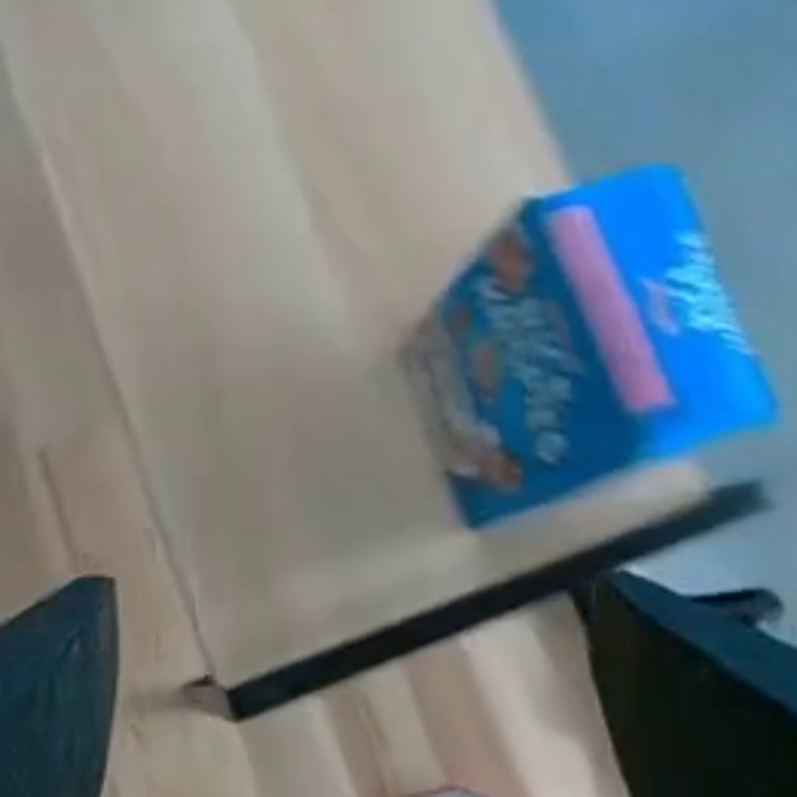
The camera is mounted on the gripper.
width of the blue printed cardboard cereal box near column 581, row 364 more than 3 cm?
yes
Tell me which way the blue printed cardboard cereal box near column 581, row 364 should move sideways to be centred in the frame.
left
